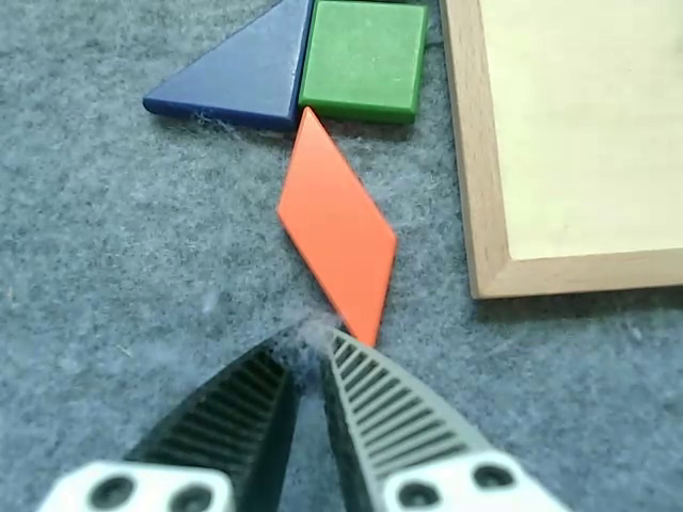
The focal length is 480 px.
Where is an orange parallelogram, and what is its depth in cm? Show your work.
Location: (337, 228)
Opposite edges: (300, 251), (375, 204)
Apparent span = √((375 - 300)² + (251 - 204)²) = 89 px
Actual span ≈ 2.4 cm
Distance from the camera = focal length · actual span / apparent span = 480 · 2.4 / 89 = 12.9 cm
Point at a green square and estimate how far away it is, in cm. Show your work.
Location: (366, 45)
Opposite edges: (307, 54), (421, 65)
Apparent span = √((421 - 307)² + (65 - 54)²) = 115 px
Actual span ≈ 3.3 cm
Distance from the camera = focal length · actual span / apparent span = 480 · 3.3 / 115 = 13.8 cm
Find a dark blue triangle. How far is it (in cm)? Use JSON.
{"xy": [245, 82], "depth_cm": 14.2}
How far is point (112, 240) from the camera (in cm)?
14.5
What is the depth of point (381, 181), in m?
0.14
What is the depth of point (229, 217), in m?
0.14
